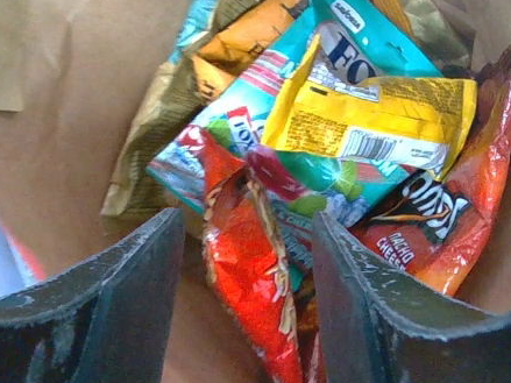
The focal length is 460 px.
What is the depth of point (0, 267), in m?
0.488
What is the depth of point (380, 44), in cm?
27.8
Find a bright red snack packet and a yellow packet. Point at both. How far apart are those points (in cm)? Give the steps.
Bright red snack packet: at (245, 246), depth ≈ 20.9 cm
Yellow packet: at (391, 120), depth ≈ 25.2 cm
Difference across the image ≈ 10.0 cm
Depth difference = 25.2 - 20.9 = 4.3 cm
Total distance = sqrt(difference across the image^2 + depth difference^2) = sqrt(10.0^2 + 4.3^2) = 10.9 cm
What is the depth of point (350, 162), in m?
0.283
